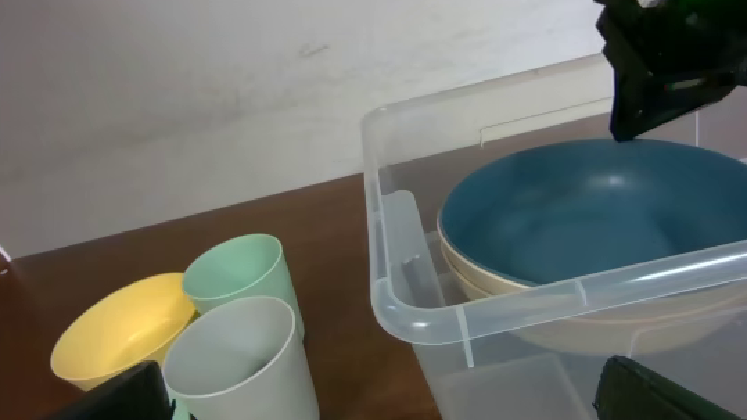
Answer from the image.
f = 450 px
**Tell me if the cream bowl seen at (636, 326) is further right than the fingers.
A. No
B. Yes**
B

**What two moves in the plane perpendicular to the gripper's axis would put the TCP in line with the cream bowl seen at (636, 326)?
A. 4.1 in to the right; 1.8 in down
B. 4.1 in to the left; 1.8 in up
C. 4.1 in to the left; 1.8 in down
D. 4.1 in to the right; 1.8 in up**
A

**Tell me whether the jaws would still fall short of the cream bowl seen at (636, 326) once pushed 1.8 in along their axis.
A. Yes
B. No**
A

